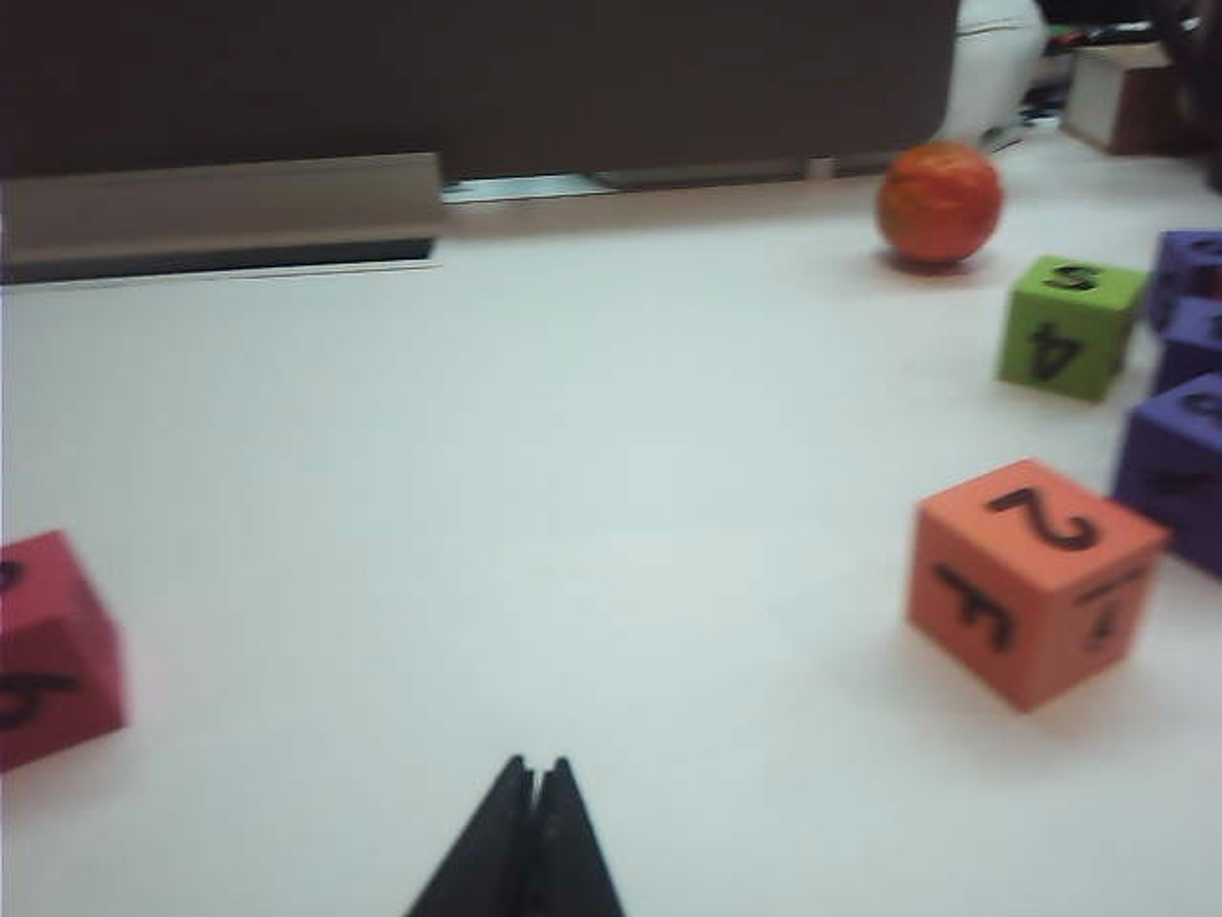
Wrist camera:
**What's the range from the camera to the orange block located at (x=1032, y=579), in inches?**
Depth: 9.6 inches.

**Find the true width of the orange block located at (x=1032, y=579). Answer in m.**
About 0.078 meters across.

